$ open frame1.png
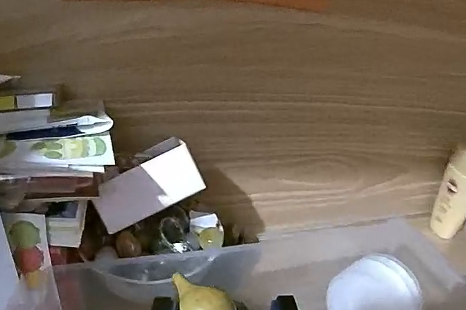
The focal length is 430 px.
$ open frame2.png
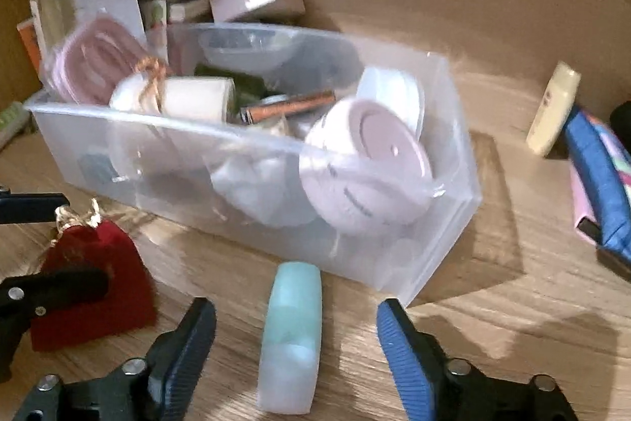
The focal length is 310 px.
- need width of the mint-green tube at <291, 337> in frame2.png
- My estimate is 2.6 centimeters.
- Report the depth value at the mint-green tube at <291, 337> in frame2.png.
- Roughly 12.5 centimeters.
